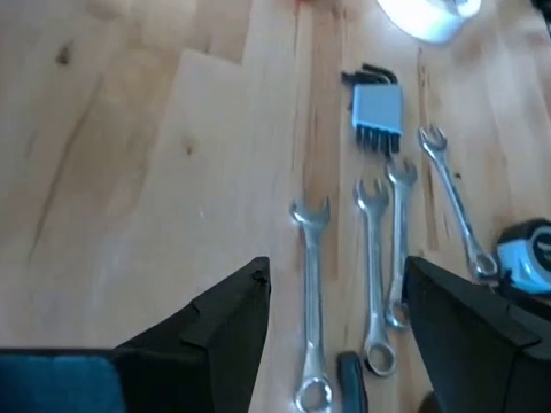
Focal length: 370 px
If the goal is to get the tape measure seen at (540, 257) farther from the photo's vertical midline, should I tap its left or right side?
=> left
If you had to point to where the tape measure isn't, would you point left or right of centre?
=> left
